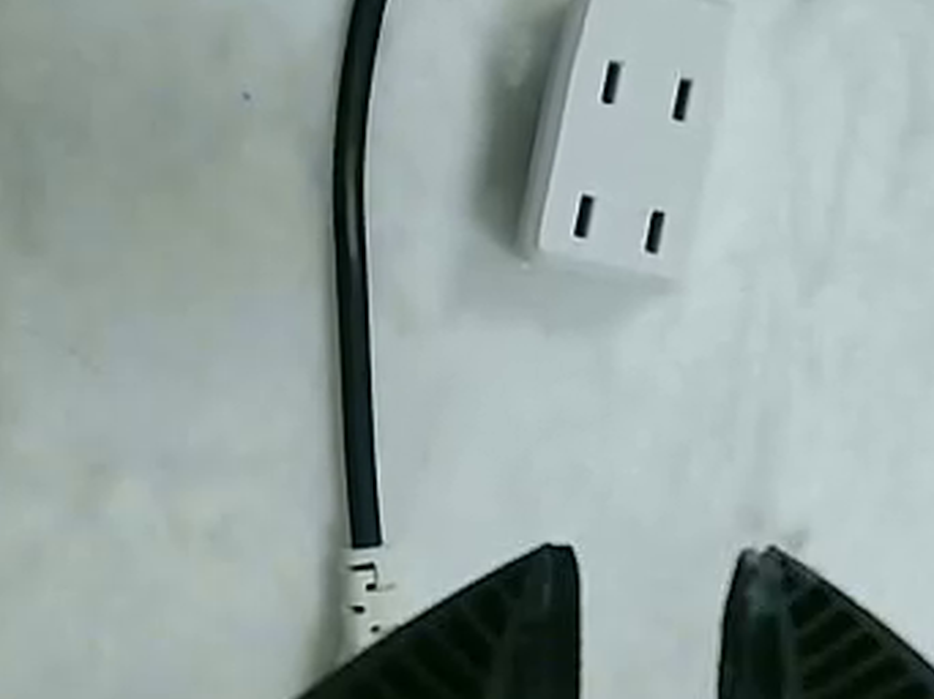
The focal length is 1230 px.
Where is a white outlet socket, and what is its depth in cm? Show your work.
Location: (621, 118)
Endpoints: (545, 107), (714, 141)
Size in pixels = √((714 − 545)² + (141 − 107)²) = 172 px
True size ≈ 2.8 cm
Depth = focal length × true size / size in pixels = 1230 × 2.8 / 172 = 20.0 cm
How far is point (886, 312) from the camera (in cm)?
22.9
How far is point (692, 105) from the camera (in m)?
0.199
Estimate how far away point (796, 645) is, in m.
0.118
